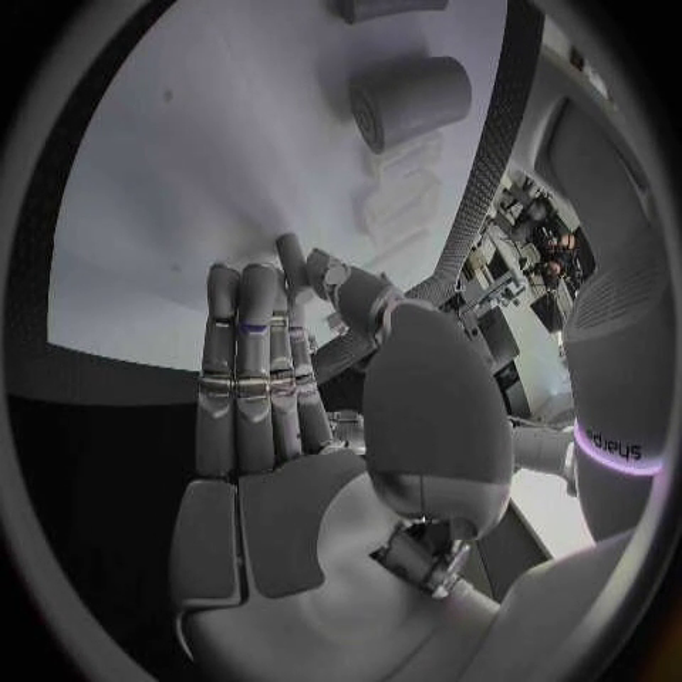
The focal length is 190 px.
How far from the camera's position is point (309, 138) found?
0.264 feet

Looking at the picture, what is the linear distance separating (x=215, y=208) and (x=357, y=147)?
0.090 metres

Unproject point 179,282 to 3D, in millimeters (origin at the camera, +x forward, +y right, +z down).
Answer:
(102, -108, -32)

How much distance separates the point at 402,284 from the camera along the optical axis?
31.2cm

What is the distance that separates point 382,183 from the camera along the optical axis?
0.125 m

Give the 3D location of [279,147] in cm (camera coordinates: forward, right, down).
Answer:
(7.7, -3.0, -8.0)

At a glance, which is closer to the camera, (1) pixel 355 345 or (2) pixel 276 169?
(2) pixel 276 169

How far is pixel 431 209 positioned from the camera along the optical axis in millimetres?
172

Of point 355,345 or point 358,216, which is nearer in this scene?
point 358,216

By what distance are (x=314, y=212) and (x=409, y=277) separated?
0.228 meters

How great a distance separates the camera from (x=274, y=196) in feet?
0.324

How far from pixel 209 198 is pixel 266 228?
1.67 inches

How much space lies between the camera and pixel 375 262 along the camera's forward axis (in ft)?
0.705

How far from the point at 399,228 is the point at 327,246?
0.082m

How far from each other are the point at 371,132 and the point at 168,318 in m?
0.178

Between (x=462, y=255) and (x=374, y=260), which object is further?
(x=462, y=255)

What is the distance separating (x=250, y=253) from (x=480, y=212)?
34.1cm

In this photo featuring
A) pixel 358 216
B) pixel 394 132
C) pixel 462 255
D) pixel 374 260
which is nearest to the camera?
pixel 394 132

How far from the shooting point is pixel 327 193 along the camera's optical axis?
0.117 m

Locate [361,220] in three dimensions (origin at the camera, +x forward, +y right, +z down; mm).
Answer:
(154, 22, -84)

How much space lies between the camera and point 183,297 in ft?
0.377

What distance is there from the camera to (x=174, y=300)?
0.363ft

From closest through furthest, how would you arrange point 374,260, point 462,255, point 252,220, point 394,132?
point 394,132, point 252,220, point 374,260, point 462,255
